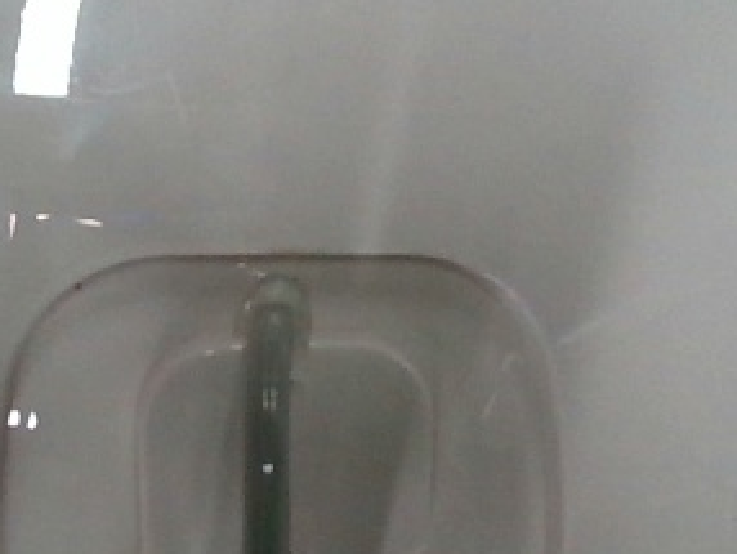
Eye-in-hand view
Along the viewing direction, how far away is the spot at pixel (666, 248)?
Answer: around 20.3 centimetres
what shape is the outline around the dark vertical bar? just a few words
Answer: rectangle with rounded corners
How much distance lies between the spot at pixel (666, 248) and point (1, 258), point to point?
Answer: around 12.8 centimetres
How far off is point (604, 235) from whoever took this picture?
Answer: around 20.2 centimetres
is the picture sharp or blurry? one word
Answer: blurry
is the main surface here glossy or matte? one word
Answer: glossy
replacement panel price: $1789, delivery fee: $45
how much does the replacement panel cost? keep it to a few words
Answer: $1789
